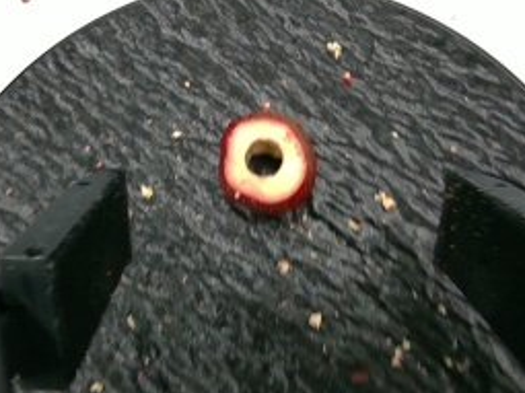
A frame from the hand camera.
For the red cored fruit at x=268, y=167, the width is 3 cm.
In this image, the depth of the red cored fruit at x=268, y=167 is roughly 13 cm.
